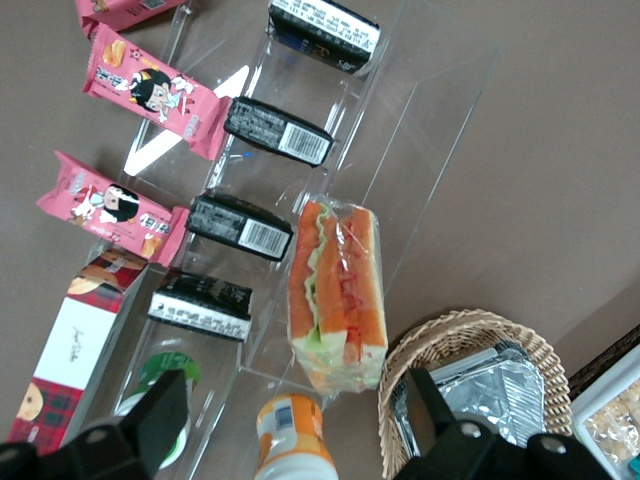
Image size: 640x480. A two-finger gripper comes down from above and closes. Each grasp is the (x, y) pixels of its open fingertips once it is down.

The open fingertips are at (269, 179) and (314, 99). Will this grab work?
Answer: Yes

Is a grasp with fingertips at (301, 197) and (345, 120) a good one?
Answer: No

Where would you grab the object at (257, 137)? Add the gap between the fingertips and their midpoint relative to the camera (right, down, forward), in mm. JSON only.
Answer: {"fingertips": [[266, 166], [290, 101]], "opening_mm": 51, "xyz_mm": [-35, -80, 291]}

